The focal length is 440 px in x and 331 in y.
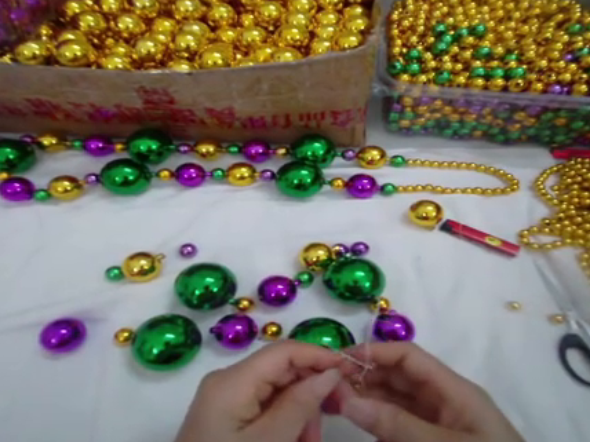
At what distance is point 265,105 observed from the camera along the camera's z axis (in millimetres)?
468

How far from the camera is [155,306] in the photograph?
1.417 ft

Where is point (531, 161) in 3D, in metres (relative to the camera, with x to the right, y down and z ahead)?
(0.300, -0.103, 0.559)

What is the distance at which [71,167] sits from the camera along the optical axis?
567 millimetres

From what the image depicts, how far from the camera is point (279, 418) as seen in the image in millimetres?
243

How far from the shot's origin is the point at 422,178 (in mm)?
536

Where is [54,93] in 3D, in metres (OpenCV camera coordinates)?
(-0.265, -0.188, 0.461)

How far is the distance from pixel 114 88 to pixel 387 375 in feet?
1.355

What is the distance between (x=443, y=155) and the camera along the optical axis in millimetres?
564

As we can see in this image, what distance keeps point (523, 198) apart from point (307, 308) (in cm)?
30.2

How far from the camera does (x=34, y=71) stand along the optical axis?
42.2 centimetres

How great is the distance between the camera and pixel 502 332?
42.0 cm

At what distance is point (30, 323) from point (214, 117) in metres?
0.330

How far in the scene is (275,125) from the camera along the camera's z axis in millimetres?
512

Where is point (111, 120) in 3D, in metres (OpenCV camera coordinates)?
(-0.233, -0.171, 0.538)

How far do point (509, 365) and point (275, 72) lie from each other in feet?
1.338

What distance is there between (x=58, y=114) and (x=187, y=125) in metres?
0.162

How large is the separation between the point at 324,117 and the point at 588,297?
35.4 centimetres
